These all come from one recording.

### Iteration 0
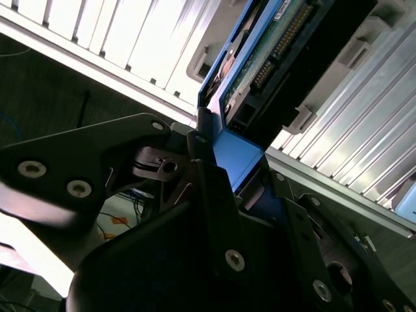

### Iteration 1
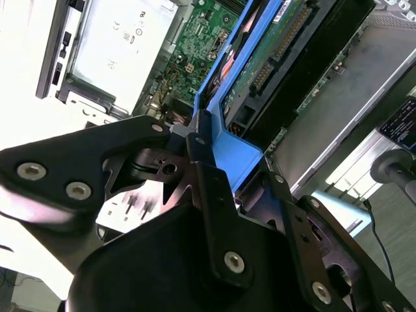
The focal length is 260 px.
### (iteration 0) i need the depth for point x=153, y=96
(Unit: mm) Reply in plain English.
Judging by eye, point x=153, y=96 is 403 mm from the camera.

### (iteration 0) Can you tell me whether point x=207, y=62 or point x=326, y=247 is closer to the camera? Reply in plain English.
Comparing point x=207, y=62 with point x=326, y=247, the nearer to the camera is point x=326, y=247.

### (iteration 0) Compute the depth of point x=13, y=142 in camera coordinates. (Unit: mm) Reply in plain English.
In camera coordinates, point x=13, y=142 has a depth of 1394 mm.

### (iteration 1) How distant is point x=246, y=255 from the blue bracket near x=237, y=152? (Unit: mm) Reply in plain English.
The actual distance between the blue bracket near x=237, y=152 and point x=246, y=255 is close to 67 mm.

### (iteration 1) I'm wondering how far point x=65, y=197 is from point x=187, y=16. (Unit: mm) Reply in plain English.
The real-world distance between point x=187, y=16 and point x=65, y=197 is approximately 385 mm.

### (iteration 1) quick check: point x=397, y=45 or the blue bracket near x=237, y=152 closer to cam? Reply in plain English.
Of point x=397, y=45 and the blue bracket near x=237, y=152, the shallower in depth is the blue bracket near x=237, y=152.

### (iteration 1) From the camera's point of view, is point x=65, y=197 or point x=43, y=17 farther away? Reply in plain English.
Ranking point x=43, y=17 and point x=65, y=197 by depth, the farther comes out as point x=43, y=17.

